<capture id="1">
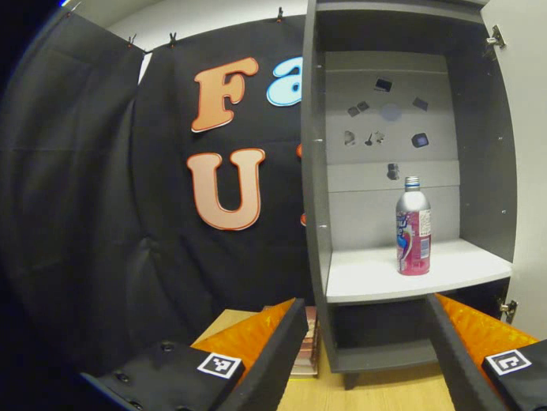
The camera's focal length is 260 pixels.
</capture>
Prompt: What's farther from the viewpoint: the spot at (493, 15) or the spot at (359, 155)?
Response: The spot at (359, 155).

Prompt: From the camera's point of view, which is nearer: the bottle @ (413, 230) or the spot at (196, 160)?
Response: The bottle @ (413, 230).

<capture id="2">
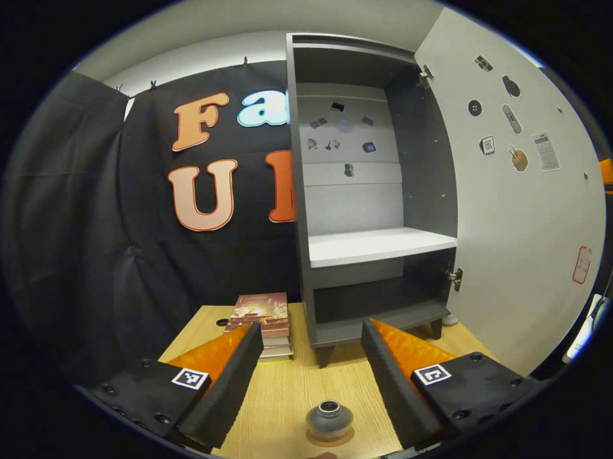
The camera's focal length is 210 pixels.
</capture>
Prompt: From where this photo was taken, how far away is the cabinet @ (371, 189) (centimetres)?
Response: ~64.3cm.

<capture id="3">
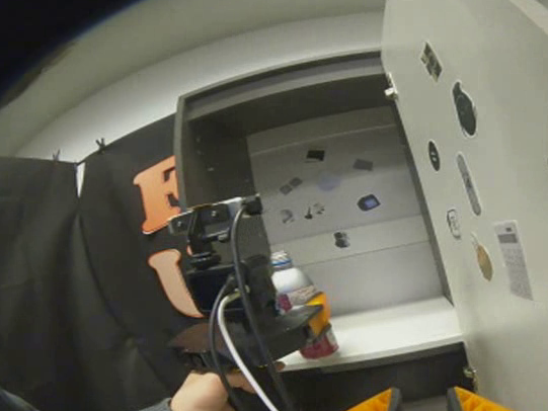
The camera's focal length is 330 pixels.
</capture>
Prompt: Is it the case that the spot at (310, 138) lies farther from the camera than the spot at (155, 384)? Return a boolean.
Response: False

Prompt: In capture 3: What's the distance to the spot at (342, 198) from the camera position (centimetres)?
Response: ~90.6cm.

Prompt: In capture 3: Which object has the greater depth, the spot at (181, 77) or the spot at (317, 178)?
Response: The spot at (181, 77).

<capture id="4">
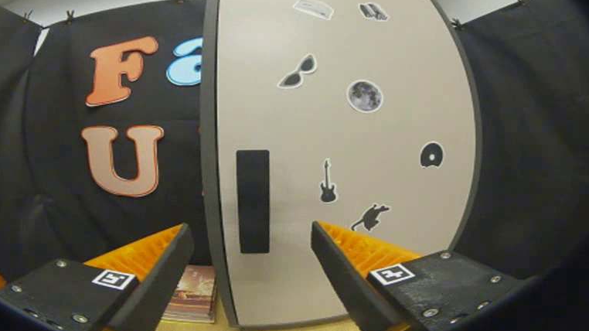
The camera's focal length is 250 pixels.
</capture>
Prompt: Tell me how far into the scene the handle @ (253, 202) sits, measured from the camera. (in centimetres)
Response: ~24.7cm.

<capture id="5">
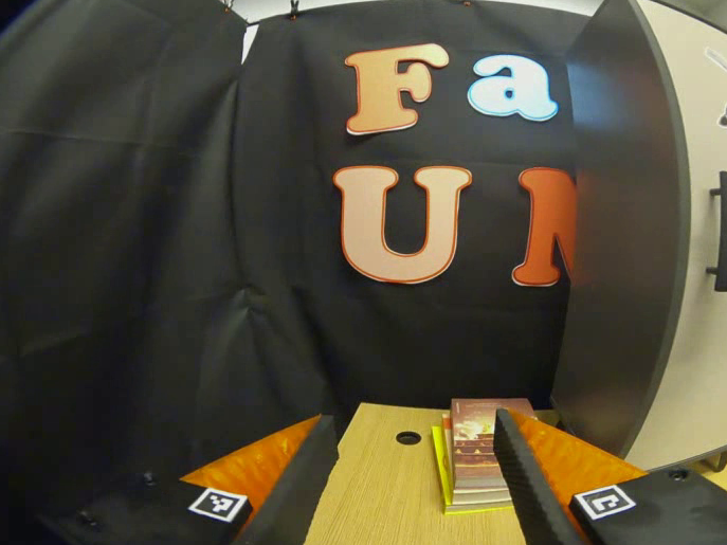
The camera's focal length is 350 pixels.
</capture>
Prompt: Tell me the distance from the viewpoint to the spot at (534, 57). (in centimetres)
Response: ~65.8cm.

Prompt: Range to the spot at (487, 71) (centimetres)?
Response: ~70.2cm.

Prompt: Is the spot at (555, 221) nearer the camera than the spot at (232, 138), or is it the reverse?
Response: The spot at (555, 221).

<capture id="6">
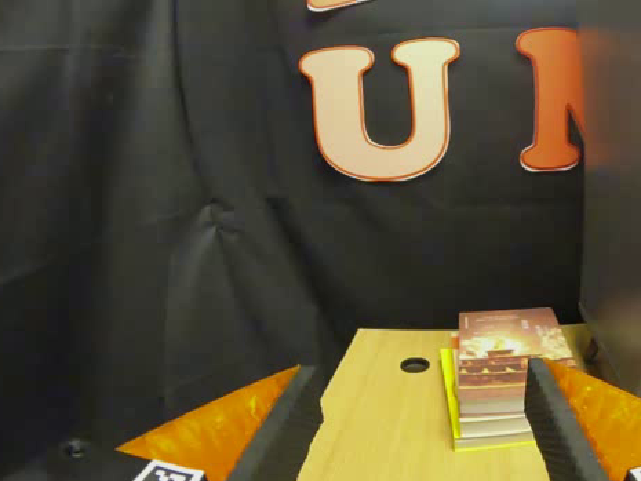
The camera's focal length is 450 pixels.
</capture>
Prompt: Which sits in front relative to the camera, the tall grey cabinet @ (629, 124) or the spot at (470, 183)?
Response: The tall grey cabinet @ (629, 124).

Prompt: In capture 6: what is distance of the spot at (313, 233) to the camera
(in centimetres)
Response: ~98.4cm.

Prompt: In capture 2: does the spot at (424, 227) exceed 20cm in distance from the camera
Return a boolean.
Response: True

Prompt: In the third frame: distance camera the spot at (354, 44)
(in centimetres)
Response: ~132.2cm.

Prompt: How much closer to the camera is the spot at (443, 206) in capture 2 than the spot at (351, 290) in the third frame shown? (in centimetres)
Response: 42.8cm.

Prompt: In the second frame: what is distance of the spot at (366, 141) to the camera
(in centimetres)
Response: ~62.6cm.

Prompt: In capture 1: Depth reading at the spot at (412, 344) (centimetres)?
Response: ~40.3cm.

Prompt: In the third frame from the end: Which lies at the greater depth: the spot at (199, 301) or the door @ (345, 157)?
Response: The spot at (199, 301).

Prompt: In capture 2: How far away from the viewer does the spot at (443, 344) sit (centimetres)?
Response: ~40.8cm.

